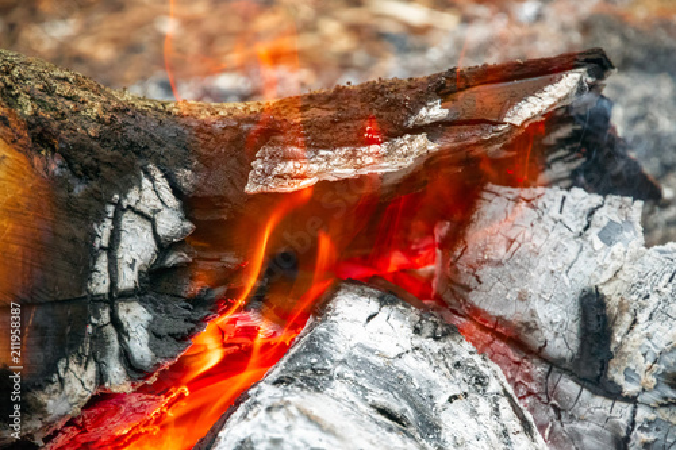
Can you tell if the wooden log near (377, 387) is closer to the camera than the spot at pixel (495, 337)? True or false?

True

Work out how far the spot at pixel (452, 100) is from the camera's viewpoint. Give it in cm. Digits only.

20.3

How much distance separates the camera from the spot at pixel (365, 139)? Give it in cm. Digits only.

19.3

